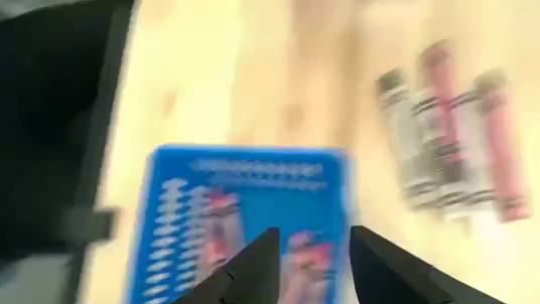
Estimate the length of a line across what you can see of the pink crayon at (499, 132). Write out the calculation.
Real size ≈ 9.1 cm
Opposite edges: (489, 74), (515, 219)
Size in the image = √((515 - 489)² + (219 - 74)²) = 147 px
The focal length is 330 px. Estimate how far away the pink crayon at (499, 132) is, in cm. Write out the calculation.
Depth = focal length · real size / size in the image = 330 · 9.1 / 147 = 20.4 cm
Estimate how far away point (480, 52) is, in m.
0.207
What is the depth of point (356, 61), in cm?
22.7
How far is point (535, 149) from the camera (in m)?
0.188
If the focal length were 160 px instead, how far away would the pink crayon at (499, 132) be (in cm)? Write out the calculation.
Depth = focal length · real size / size in the image = 160 · 9.1 / 147 = 9.9 cm
